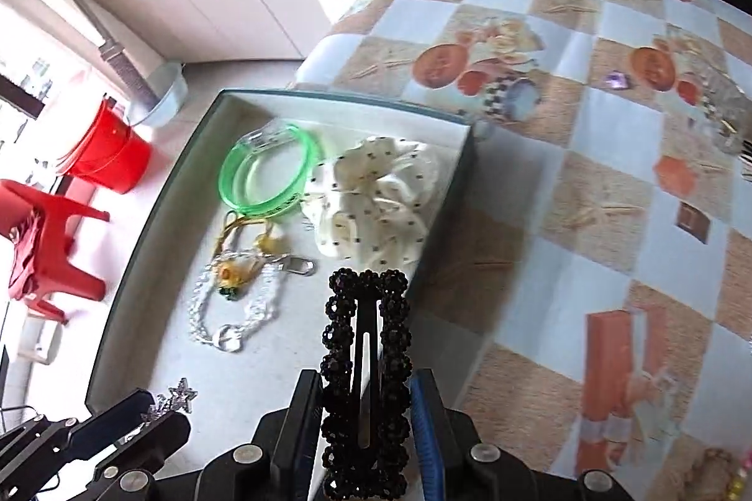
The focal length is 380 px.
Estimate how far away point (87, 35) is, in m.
0.947
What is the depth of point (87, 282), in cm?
112.7
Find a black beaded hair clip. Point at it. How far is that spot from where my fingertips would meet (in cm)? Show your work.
Where the fingertips would meet: pixel (367, 391), depth ~ 12.9 cm
Black beaded hair clip: pixel (365, 458), depth ~ 11.4 cm
Ahead = object depth - fingertip depth = 11.4 - 12.9 = -1.5 cm
Right of the fingertips ~ -0.1 cm
Down from the fingertips ~ 1.9 cm
Distance = sqrt(ahead**2 + right**2 + down**2) = sqrt((-1.5)**2 + (-0.1)**2 + 1.9**2) = 2.4 cm
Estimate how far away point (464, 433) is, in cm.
8.7
